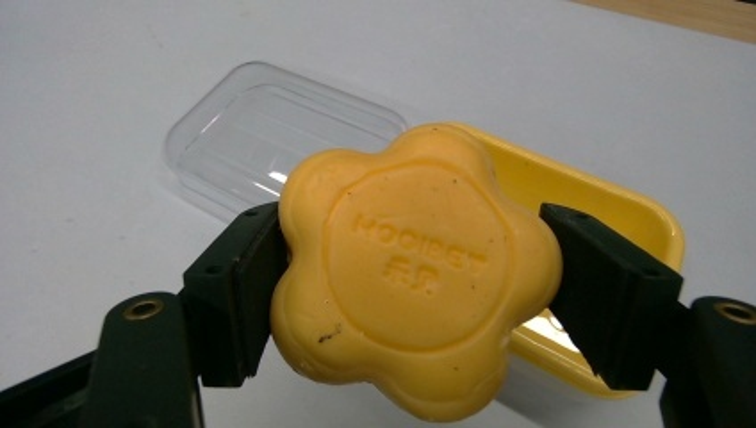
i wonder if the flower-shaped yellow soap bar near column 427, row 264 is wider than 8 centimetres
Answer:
no
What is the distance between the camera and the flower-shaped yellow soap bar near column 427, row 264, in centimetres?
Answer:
7.1 centimetres
